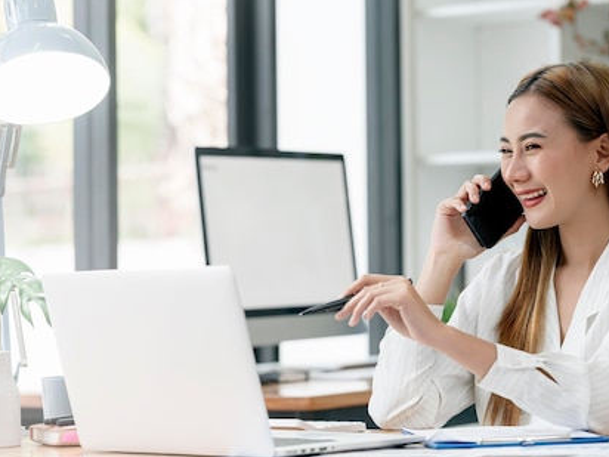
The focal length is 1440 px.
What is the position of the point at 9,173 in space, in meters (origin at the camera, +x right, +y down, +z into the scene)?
(-0.68, -0.13, 3.29)

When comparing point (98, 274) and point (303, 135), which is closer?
point (98, 274)

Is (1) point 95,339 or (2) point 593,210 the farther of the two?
(2) point 593,210

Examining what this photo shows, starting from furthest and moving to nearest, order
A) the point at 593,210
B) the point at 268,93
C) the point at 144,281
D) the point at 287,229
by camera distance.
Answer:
the point at 268,93 → the point at 287,229 → the point at 593,210 → the point at 144,281

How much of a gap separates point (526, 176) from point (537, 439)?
1.99 feet

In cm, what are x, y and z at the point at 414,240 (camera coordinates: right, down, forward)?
(36, 4, 466)

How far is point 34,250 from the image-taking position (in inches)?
132

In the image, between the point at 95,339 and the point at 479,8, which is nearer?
the point at 95,339

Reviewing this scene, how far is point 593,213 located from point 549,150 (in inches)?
5.6

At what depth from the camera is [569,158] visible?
237 centimetres

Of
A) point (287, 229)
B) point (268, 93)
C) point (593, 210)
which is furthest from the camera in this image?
point (268, 93)

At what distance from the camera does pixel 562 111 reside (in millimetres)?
2376

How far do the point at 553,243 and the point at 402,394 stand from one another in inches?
14.6

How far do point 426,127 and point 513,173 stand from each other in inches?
90.9

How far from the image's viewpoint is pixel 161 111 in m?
3.78

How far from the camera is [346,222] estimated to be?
12.0 ft

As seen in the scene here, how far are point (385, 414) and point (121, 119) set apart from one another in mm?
1462

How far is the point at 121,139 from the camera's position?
3.66 metres

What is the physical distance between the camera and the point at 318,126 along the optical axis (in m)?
4.45

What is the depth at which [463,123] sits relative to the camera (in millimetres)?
4785

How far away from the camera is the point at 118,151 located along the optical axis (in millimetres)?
3637

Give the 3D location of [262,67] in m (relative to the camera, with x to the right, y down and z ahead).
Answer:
(-0.12, -0.46, 4.14)

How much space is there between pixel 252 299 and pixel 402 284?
133cm
